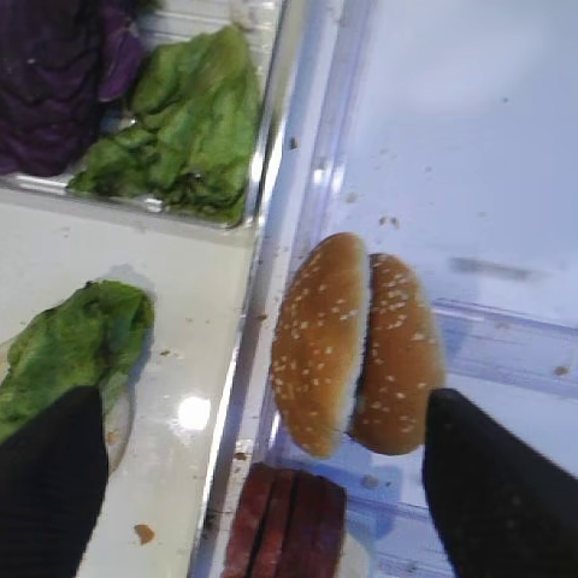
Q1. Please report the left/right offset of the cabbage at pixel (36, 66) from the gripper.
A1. The horizontal offset in the image from the tool tip to the cabbage at pixel (36, 66) is 10.8 cm left.

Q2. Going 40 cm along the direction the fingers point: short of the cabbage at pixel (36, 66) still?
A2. No.

